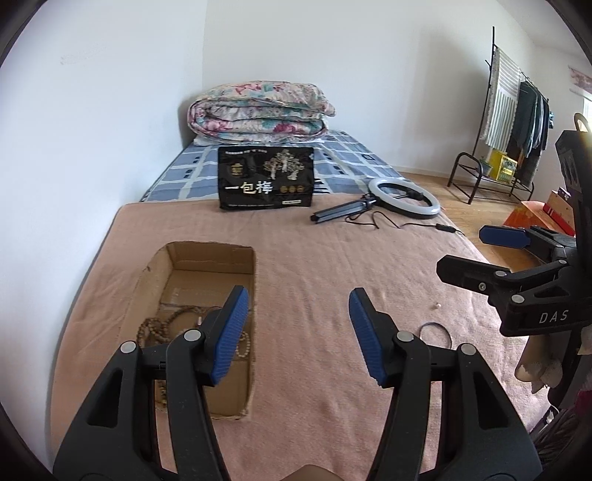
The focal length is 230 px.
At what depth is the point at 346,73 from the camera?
1.316 metres

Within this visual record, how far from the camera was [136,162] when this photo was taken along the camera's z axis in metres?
0.566

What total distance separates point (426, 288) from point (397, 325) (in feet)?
0.393

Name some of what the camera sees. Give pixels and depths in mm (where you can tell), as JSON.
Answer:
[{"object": "shallow cardboard box", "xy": [207, 255], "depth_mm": 363}, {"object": "clothes rack", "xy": [514, 122]}, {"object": "black snack bag", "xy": [266, 177], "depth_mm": 531}, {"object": "folded floral quilt", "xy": [259, 111], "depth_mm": 996}, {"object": "dark thin bangle", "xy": [437, 333]}]

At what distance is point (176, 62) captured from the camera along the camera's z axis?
0.720 metres

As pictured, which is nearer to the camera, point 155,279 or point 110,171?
point 155,279

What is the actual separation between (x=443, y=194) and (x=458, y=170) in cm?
61.1

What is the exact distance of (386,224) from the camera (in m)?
0.557

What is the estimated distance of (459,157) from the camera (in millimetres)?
1570

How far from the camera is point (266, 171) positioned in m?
0.526

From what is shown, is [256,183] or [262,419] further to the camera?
[256,183]

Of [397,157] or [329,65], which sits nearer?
[329,65]

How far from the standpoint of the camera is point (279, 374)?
0.252 metres

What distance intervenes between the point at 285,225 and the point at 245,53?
1356 mm

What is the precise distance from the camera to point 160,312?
0.968ft

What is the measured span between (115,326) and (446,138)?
8.119 feet

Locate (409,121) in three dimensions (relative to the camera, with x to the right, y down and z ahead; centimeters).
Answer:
(94.9, -94.0, 158.2)

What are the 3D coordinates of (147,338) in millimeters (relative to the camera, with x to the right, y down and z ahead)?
(-213, 150, 248)
